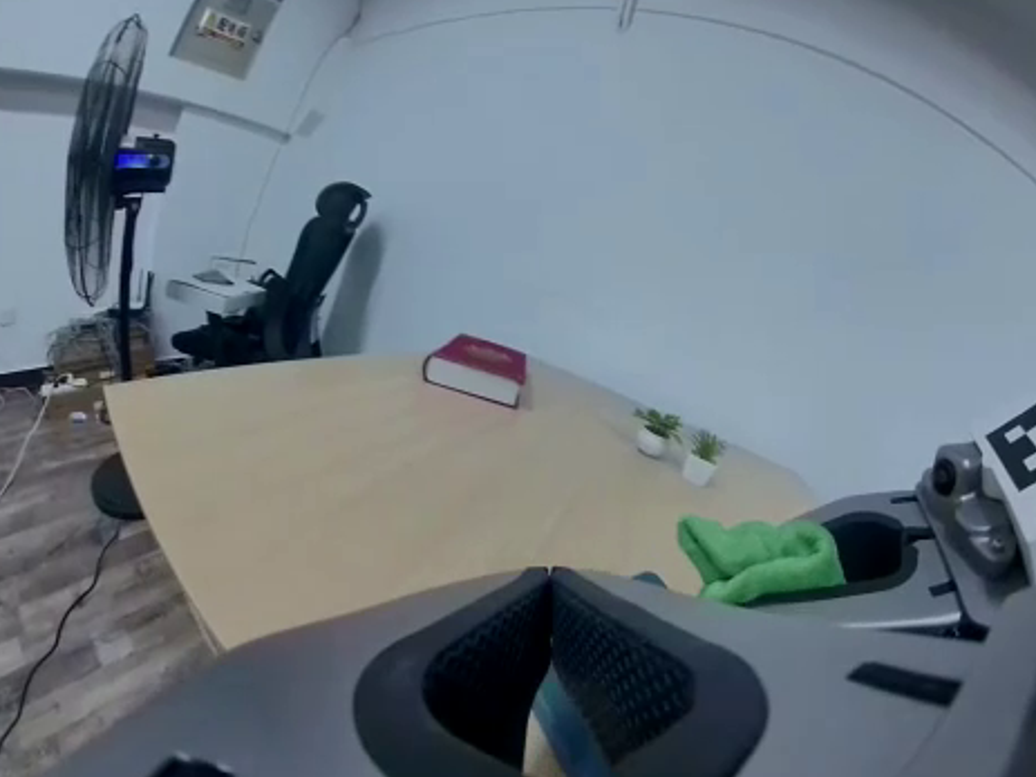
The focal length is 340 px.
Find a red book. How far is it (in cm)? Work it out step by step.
Location: (475, 370)
Edges: (431, 353), (525, 382)
Size in pixels = √((525 − 431)² + (382 − 353)²) = 98 px
True size ≈ 17.3 cm
Distance = focal length × true size / size in pixels = 340 × 17.3 / 98 = 60.0 cm
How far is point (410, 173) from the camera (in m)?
1.266
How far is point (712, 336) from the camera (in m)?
1.001
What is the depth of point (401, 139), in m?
1.253
